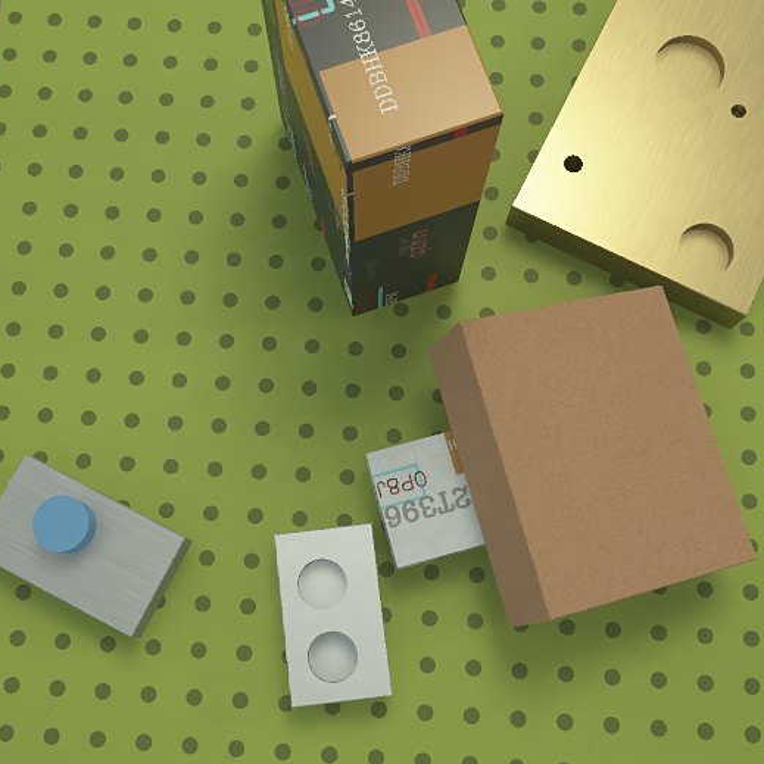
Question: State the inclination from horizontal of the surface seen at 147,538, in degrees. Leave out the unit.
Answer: 0

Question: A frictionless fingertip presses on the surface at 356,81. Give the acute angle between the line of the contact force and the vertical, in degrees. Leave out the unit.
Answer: 0

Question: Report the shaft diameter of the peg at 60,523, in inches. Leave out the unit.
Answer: 1.0

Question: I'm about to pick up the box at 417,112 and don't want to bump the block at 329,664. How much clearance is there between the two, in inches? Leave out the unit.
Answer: 4.0

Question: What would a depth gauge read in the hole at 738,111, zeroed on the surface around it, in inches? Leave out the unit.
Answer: 0.3

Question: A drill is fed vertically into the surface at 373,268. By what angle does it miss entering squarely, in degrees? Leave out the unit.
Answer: 90

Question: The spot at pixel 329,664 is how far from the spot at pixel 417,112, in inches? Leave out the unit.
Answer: 9.5

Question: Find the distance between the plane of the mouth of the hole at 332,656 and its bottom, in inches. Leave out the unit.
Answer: 0.4

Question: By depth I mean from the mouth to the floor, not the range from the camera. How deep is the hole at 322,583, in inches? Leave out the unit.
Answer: 0.3

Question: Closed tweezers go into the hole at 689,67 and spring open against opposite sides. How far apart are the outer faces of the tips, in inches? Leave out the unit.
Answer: 1.3

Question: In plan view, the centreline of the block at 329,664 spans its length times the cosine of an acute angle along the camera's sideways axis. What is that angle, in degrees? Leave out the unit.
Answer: 83

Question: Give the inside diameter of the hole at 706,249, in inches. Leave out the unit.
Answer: 1.0

